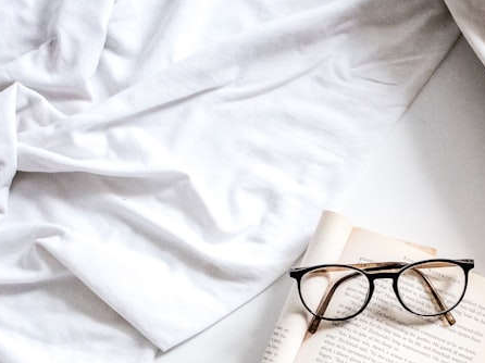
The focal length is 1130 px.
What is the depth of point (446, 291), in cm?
88.4
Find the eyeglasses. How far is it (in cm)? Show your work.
Pixel: (360, 285)
Edge pixels: (299, 292), (467, 283)
Size in the image = √((467 − 299)² + (292 − 283)²) = 168 px
Real size ≈ 13.0 cm
Depth = focal length × real size / size in the image = 1130 × 13.0 / 168 = 87.4 cm
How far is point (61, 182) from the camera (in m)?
0.91
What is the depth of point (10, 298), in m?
0.89
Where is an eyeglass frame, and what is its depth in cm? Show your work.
Pixel: (371, 285)
Edge pixels: (298, 292), (468, 280)
Size in the image = √((468 − 298)² + (292 − 280)²) = 170 px
Real size ≈ 13.1 cm
Depth = focal length × real size / size in the image = 1130 × 13.1 / 170 = 87.1 cm
